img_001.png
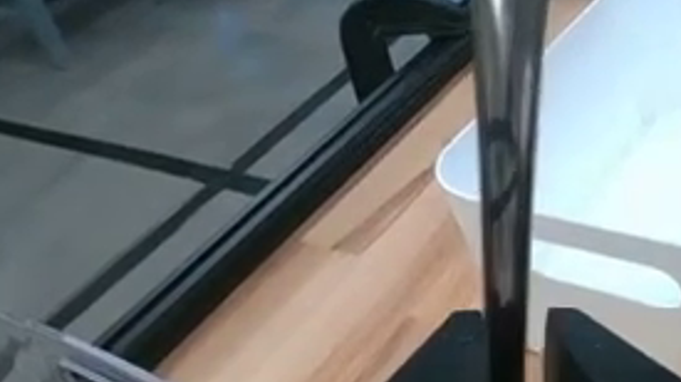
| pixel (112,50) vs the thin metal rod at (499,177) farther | Pixel (112,50). |
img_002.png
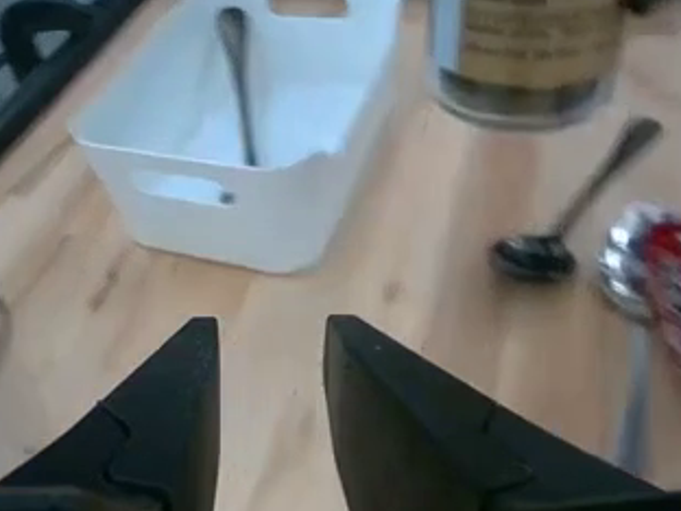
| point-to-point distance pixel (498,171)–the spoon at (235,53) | 0.188 metres. |
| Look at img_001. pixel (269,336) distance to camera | 0.370 metres. |
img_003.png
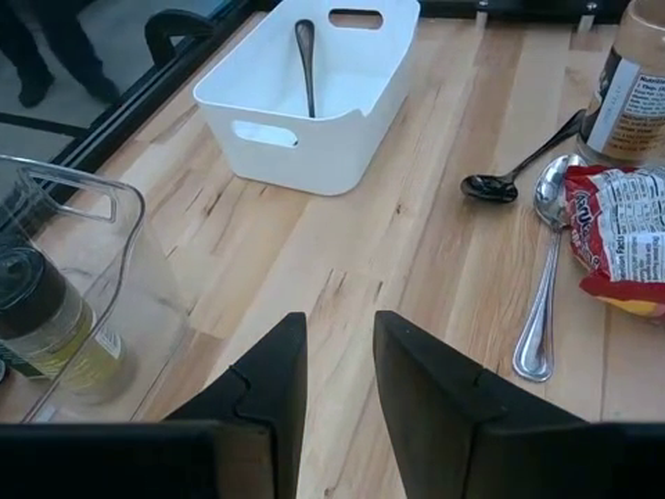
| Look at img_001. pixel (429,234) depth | 0.393 metres. |
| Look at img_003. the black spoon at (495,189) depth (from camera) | 0.344 metres. |
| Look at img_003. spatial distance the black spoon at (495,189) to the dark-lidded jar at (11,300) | 0.316 metres. |
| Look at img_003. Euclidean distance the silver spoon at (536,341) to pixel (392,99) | 0.237 metres. |
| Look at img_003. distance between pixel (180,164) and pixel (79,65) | 2.730 metres. |
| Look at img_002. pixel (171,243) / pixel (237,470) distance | 0.143 metres. |
